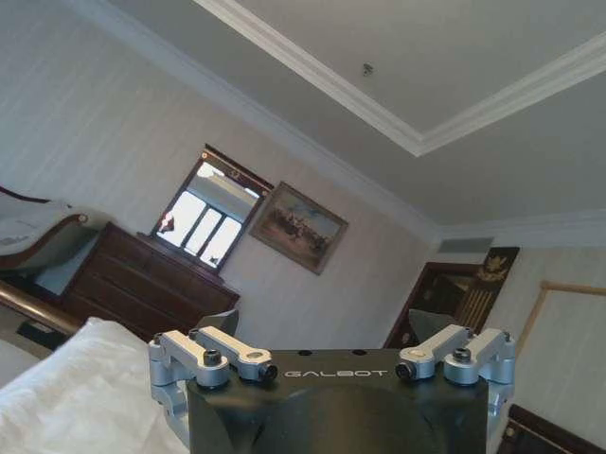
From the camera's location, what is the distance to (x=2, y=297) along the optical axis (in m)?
1.360

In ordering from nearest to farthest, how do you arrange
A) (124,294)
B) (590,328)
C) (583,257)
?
(590,328), (583,257), (124,294)

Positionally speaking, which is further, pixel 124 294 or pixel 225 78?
pixel 225 78

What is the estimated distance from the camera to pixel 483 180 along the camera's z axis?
2.685 m

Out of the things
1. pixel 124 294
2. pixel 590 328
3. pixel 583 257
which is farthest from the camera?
pixel 124 294

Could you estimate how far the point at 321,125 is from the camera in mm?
3223

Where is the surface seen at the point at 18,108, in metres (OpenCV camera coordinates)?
(-2.373, -1.022, 3.070)

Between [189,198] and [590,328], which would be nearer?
[590,328]

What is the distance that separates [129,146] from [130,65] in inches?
28.44

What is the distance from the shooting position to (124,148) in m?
3.256

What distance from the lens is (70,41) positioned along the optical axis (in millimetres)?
3183

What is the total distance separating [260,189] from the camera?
11.445 ft

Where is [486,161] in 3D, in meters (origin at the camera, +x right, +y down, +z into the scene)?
(1.204, -0.468, 2.473)

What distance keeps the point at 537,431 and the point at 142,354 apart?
75.84 inches

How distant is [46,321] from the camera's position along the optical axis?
1.399 meters

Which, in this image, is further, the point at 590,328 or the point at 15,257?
the point at 15,257

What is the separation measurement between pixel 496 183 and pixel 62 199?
3439 millimetres

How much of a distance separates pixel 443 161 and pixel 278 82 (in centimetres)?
140.0

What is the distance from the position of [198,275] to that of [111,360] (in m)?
1.766

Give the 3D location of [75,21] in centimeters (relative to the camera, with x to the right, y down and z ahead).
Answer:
(-198.2, -181.7, 319.9)

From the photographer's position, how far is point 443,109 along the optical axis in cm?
241.2

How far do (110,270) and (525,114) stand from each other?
2.887 m

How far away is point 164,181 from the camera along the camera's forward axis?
130.90 inches
